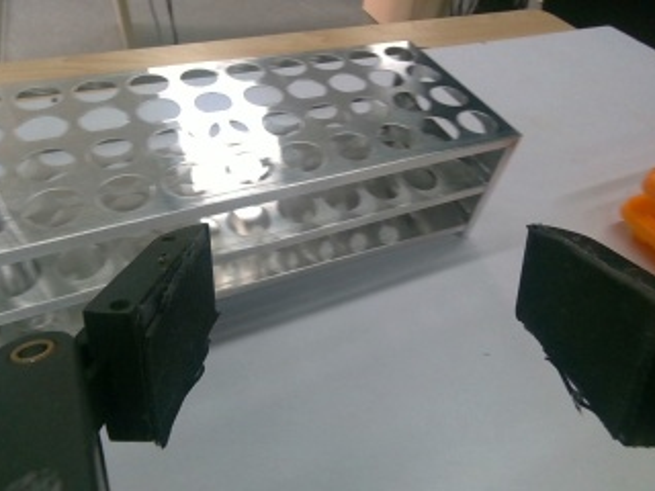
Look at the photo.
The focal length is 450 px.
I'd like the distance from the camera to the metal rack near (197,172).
Approximately 171 millimeters.

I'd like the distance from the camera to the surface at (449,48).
Approximately 441 millimeters.

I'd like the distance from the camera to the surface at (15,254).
Approximately 139 millimeters.

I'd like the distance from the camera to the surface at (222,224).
Approximately 187 millimeters.

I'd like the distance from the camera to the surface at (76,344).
Approximately 67 millimeters.

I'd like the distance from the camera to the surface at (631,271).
Approximately 76 millimeters.

